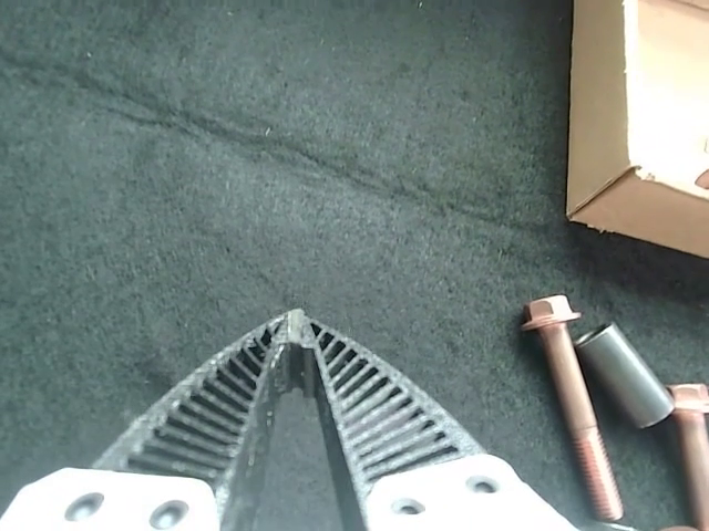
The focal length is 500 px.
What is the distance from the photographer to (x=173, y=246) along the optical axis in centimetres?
16.9

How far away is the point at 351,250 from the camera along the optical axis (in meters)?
0.181

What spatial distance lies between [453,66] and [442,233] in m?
0.083

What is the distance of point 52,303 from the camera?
155mm

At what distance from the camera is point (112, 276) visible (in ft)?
0.529

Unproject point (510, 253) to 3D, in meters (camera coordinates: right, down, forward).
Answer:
(0.064, -0.002, 0.193)

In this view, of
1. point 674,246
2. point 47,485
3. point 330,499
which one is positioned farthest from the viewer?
point 674,246

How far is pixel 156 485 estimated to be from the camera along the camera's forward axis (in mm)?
72

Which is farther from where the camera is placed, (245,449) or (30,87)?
(30,87)

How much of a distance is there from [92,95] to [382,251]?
0.393 feet

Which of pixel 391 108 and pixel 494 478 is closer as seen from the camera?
pixel 494 478

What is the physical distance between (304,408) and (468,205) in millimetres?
100

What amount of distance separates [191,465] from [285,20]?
190 mm

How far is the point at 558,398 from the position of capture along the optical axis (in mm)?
174

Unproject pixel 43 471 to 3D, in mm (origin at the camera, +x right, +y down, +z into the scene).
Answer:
(-83, 58, 139)

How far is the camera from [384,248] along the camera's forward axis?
184 millimetres

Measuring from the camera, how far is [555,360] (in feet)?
0.572

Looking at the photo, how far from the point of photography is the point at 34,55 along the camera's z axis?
0.608 feet

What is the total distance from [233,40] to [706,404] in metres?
0.227

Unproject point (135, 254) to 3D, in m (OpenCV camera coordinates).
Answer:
(-0.068, -0.002, 0.165)

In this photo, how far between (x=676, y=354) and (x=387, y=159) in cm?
13.2

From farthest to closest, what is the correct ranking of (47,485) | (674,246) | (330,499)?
1. (674,246)
2. (330,499)
3. (47,485)

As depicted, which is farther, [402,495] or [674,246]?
[674,246]
